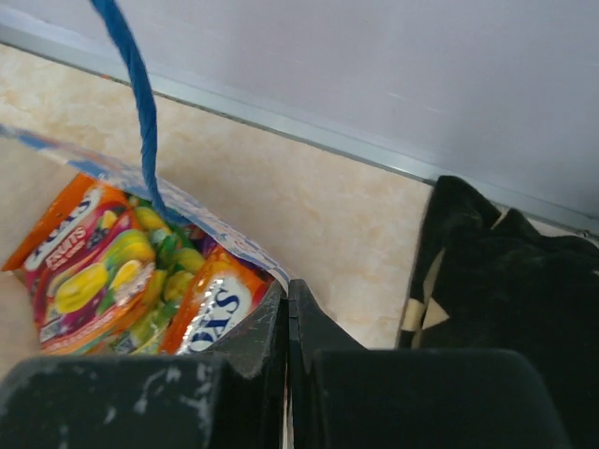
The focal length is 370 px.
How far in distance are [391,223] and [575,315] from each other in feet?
0.676

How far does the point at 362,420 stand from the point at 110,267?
0.279m

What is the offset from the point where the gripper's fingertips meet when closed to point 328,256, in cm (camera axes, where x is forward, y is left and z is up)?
(28.5, -3.9, -1.4)

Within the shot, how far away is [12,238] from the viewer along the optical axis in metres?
0.280

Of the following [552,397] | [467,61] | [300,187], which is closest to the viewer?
[552,397]

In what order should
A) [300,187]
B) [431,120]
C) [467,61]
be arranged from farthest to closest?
1. [300,187]
2. [431,120]
3. [467,61]

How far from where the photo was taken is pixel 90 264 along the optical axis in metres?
0.272

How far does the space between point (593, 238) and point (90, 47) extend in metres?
0.681

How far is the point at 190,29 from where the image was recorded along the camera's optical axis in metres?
0.374

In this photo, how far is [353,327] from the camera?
16.62 inches

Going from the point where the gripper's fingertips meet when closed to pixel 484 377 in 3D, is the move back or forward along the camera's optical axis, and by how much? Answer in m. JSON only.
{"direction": "back", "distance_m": 0.116}

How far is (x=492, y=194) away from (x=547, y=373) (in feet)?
0.800

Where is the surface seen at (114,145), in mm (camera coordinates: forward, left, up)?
(445, 226, 100)

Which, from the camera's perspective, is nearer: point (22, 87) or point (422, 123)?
point (422, 123)

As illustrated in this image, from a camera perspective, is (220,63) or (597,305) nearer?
(597,305)

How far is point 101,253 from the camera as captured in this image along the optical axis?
0.892 ft

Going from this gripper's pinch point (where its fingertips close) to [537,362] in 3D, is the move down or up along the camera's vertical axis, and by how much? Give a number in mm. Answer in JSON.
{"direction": "down", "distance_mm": 84}

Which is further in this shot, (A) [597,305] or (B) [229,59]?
(B) [229,59]

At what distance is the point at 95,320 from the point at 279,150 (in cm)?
27.8

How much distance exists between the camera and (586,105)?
0.300m

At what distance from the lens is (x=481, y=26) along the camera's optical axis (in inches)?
10.29

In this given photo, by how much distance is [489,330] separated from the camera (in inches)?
12.46

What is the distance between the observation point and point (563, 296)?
0.294m

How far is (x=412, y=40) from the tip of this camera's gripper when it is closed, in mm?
245

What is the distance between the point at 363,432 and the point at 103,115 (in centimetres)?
51.3

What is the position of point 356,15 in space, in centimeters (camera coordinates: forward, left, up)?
(28.9, -4.5, 16.9)

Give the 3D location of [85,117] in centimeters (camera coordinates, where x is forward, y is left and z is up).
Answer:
(44.9, 26.4, 13.6)
